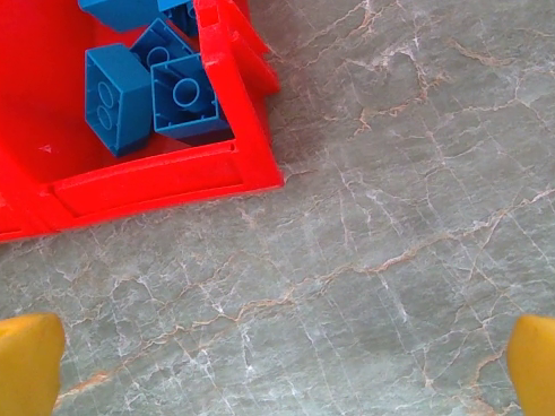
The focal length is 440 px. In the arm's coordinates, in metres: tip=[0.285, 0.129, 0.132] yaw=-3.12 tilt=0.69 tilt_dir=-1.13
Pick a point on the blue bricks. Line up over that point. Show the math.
Blue bricks: pixel (142, 74)
Going straight down, the gripper lands at: (370, 286)
Error right in the image ≈ -0.098 m
Error up in the image ≈ 0.101 m
Image right, in the arm's axes = (cos(yaw), sin(yaw)) = (cos(-3.12), sin(-3.12)) = (-1.000, -0.022)
Image up, in the arm's axes = (-sin(yaw), cos(yaw)) = (0.022, -1.000)
Move = error right * image right + error up * image up = -0.098 * (-1.000, -0.022) + 0.101 * (0.022, -1.000) = (0.100, -0.099) m
New position = tip + move = (0.285, 0.129) + (0.100, -0.099) = (0.385, 0.030) m
Length of the move = sqrt(0.100^2 + (-0.099)^2) = 0.141 m
Lined up before the move (within 0.02 m)? 0.141 >= 0.02, so no
